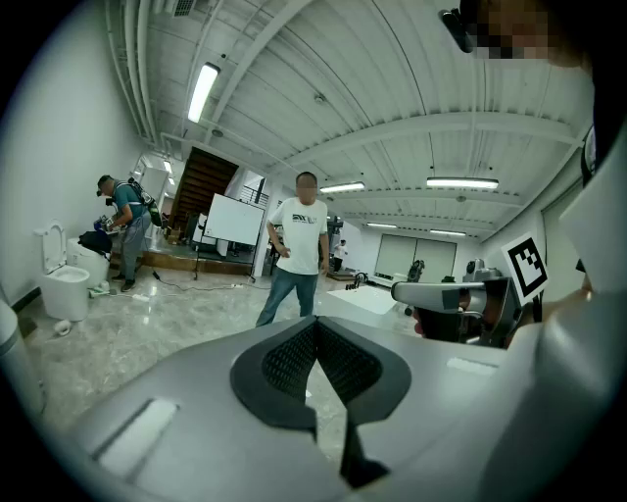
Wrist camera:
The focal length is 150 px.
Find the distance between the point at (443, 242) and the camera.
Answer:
around 388 centimetres
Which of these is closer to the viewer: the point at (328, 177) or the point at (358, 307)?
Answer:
the point at (358, 307)
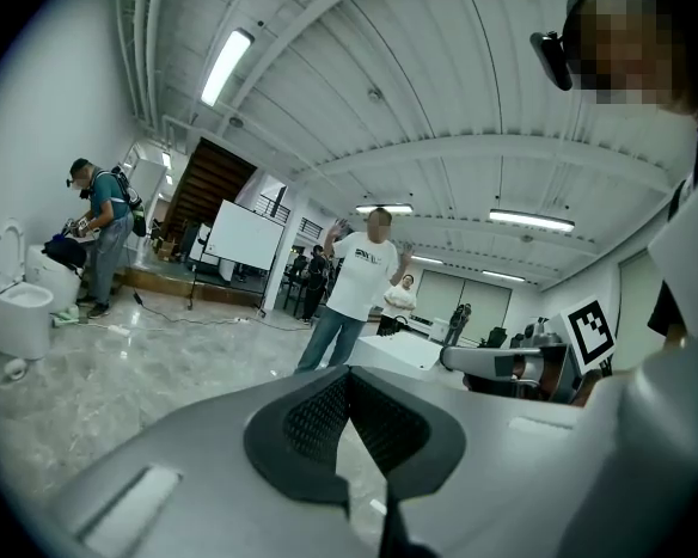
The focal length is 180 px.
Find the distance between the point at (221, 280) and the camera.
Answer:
around 307 centimetres
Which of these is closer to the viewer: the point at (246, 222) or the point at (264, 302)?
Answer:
the point at (246, 222)
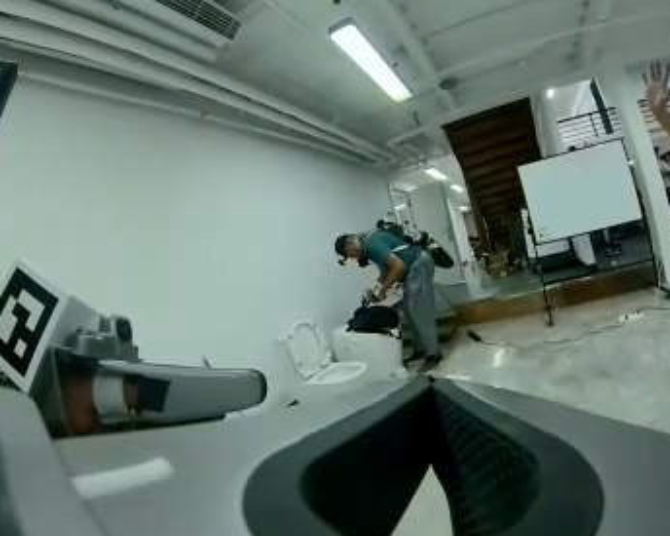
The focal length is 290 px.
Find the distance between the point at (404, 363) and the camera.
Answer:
around 275 centimetres
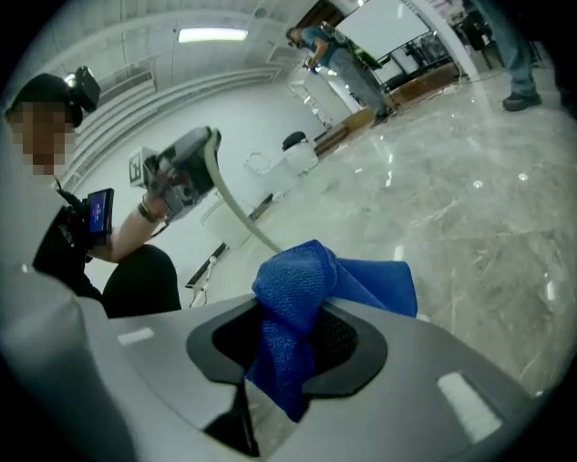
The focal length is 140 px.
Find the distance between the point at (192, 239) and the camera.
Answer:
around 178 centimetres
